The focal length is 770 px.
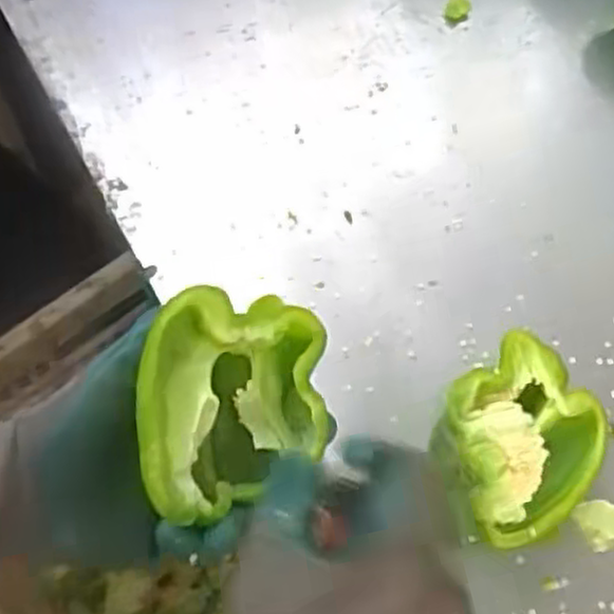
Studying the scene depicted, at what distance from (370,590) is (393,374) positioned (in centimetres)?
21.6

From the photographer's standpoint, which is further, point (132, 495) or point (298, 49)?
point (298, 49)

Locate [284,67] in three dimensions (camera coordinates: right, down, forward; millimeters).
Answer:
(-18, -195, 609)

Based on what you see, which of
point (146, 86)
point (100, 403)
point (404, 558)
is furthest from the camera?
point (146, 86)

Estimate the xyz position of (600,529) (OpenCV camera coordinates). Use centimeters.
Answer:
(16.6, 12.5, 44.4)

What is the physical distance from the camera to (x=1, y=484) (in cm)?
39.5

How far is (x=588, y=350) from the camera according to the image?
50.2 centimetres

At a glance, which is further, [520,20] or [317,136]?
[520,20]

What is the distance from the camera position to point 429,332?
0.505 meters

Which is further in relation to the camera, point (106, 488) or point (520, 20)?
point (520, 20)

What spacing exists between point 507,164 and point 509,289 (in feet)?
0.362

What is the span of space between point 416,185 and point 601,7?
10.84 inches

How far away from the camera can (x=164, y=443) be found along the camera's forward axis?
0.378 m

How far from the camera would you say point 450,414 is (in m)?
0.404

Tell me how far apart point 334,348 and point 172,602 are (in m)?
0.345

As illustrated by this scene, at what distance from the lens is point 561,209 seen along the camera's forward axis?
0.546m

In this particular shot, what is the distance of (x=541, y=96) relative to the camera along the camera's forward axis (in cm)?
60.1

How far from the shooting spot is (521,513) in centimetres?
40.8

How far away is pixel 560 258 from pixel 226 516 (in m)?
0.288

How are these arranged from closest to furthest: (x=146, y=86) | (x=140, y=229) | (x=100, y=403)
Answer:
1. (x=100, y=403)
2. (x=140, y=229)
3. (x=146, y=86)

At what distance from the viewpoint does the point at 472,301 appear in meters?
0.514

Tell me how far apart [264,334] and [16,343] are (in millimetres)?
263

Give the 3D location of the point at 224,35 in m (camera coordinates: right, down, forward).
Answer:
(-0.068, -0.225, 0.620)
